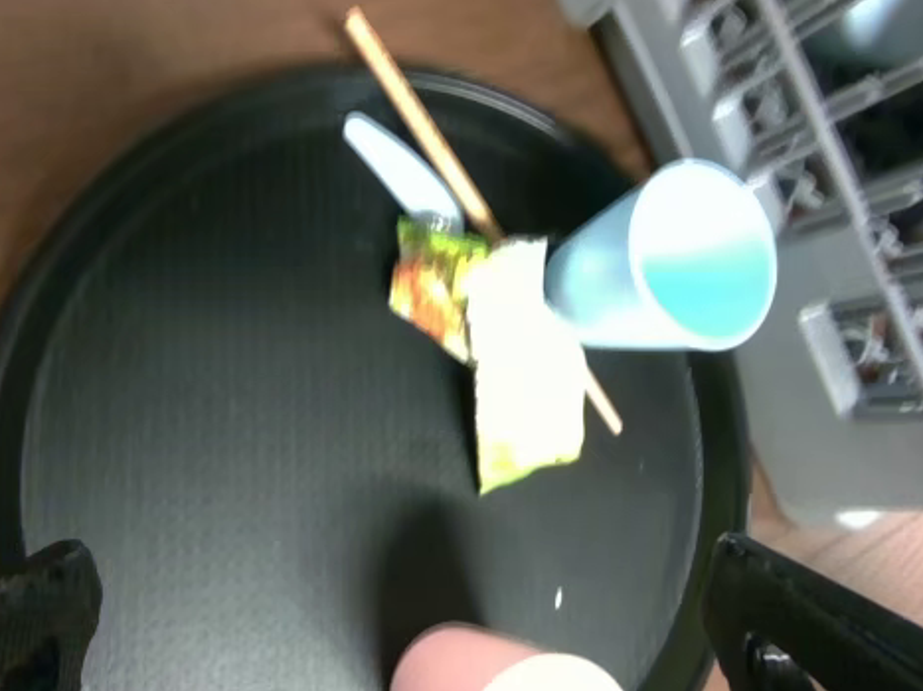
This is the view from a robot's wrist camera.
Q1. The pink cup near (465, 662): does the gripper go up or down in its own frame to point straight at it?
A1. Down.

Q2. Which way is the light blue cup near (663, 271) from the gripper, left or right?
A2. Right.

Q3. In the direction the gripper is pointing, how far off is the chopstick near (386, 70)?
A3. About 24.0 centimeters.

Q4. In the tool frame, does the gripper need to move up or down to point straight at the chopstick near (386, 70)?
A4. Up.

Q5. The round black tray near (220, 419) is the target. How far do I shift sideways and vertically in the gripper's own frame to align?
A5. 7.5 centimeters left, 7.4 centimeters down.

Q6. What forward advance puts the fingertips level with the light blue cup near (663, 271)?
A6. About 23.3 centimeters.

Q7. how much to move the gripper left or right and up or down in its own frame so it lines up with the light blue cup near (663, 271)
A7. 13.0 centimeters right, 3.6 centimeters down.

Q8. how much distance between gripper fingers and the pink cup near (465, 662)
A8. About 15.9 centimeters.

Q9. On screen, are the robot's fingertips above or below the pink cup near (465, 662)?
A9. Above.

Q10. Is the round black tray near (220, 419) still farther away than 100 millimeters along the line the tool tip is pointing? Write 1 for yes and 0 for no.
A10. 1

